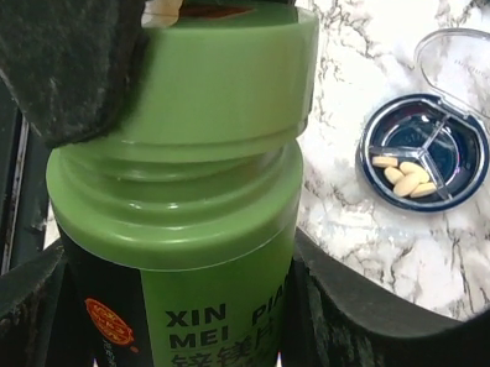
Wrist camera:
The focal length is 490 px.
In screen terms, is the green pill bottle near <176, 205> up or down from the small dark blue round dish near <416, 127>?
A) down B) up
A
In the picture, would the green pill bottle near <176, 205> be moved right or left to get to the small dark blue round dish near <416, 127>?
A) right B) left
A
Using the green pill bottle near <176, 205> as the baseline, is the small dark blue round dish near <416, 127> closer to the camera or farther from it?
A) closer B) farther
B
Would you say the small dark blue round dish near <416, 127> is wider than 49 mm?
A) Yes B) No
A
